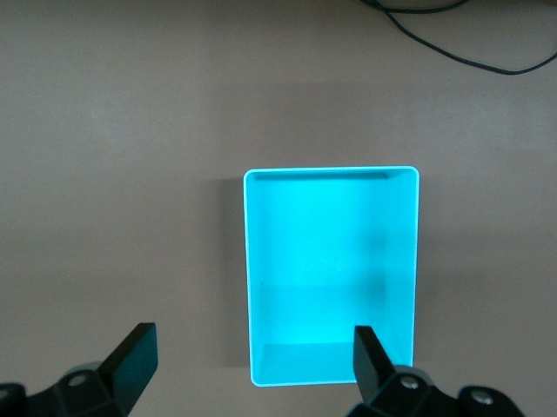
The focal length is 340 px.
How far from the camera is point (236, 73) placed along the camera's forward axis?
530 millimetres

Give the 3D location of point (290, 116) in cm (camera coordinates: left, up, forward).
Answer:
(-1.5, 14.9, 54.0)

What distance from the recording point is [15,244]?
558 mm

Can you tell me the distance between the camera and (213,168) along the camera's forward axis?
0.548 metres

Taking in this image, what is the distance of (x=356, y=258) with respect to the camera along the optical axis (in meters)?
0.565

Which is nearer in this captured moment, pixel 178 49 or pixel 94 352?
pixel 178 49

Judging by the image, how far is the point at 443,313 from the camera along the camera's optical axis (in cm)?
58.4

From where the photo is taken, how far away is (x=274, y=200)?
551 mm

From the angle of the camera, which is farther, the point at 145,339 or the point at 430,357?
the point at 430,357

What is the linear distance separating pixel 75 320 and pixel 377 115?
2.021 ft

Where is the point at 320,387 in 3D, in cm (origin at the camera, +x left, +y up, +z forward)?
(-7.1, -31.8, 59.6)

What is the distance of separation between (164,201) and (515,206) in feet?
1.927

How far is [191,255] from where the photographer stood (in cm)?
56.5

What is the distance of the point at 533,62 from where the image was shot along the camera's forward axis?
53.5 centimetres

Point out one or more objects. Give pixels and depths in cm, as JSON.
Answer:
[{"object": "bin", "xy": [330, 268], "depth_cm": 56.6}]

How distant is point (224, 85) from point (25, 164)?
348 mm

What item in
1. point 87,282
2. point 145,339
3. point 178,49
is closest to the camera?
point 145,339

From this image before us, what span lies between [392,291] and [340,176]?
20.4cm
